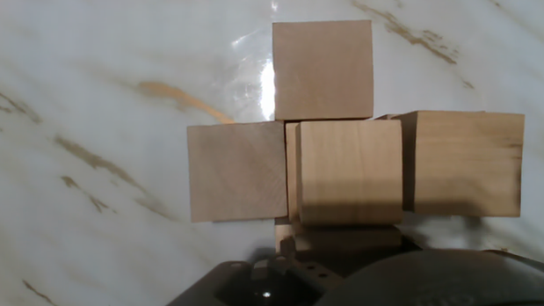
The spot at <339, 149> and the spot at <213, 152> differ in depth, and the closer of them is the spot at <339, 149>.
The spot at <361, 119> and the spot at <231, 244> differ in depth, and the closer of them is the spot at <361, 119>.
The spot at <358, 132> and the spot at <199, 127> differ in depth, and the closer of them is the spot at <358, 132>.
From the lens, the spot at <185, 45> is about 29.6 centimetres away.
